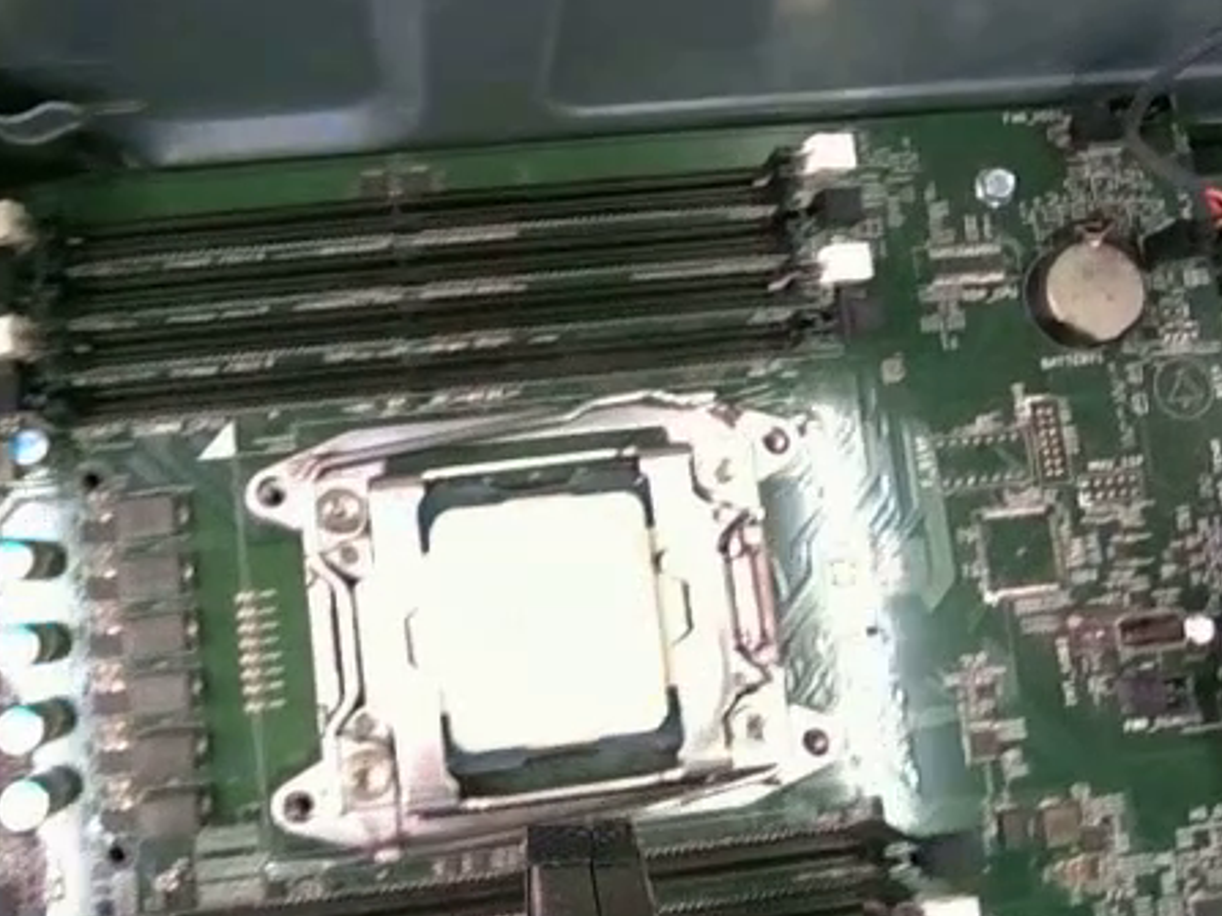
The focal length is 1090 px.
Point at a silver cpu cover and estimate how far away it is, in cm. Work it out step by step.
Location: (542, 616)
Edges: (314, 641), (768, 594)
Span in pixels = √((768 − 314)² + (641 − 594)²) = 456 px
Physical span ≈ 8.2 cm
Depth = focal length × physical span / span in pixels = 1090 × 8.2 / 456 = 19.6 cm
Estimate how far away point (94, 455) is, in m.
0.197
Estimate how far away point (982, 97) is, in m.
0.215
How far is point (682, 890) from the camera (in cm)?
19.1
